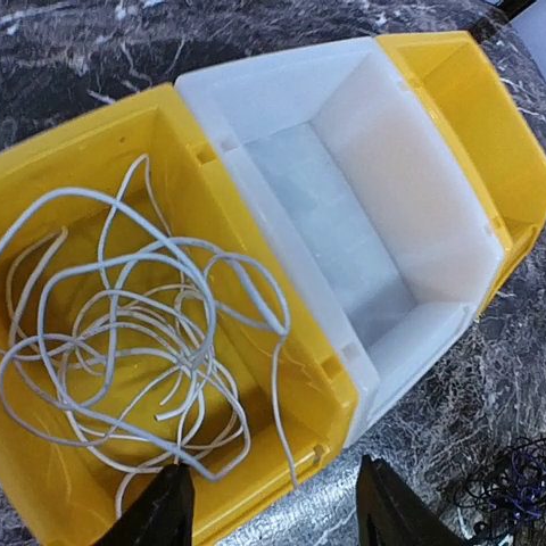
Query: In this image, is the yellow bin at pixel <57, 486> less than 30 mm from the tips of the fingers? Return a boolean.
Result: false
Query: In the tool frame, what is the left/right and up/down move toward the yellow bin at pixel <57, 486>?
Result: left by 76 mm and down by 26 mm
